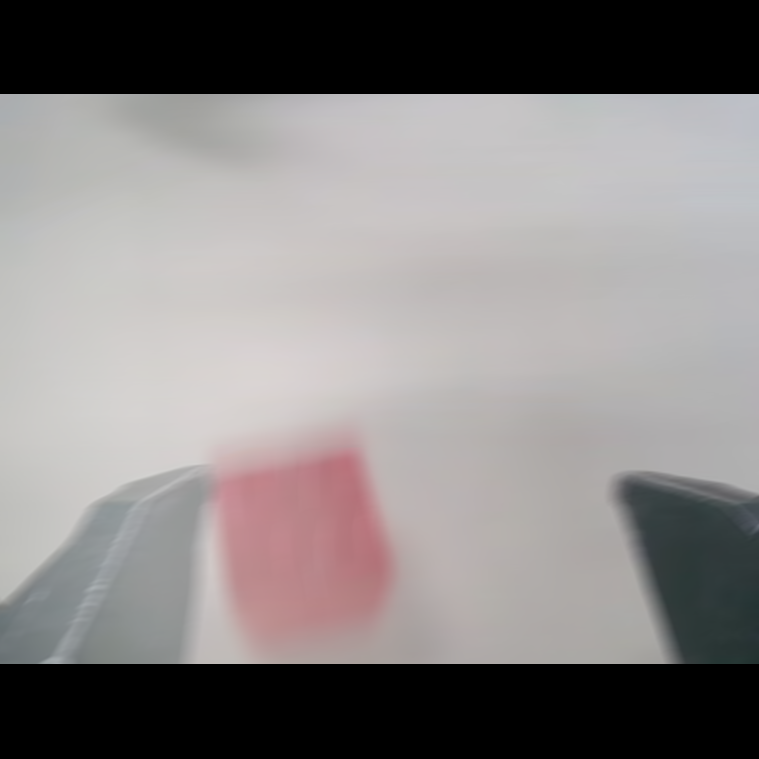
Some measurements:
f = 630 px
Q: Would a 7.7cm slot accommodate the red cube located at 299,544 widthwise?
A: yes
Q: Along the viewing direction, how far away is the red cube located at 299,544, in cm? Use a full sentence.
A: The red cube located at 299,544 sits 12.1cm from the camera.
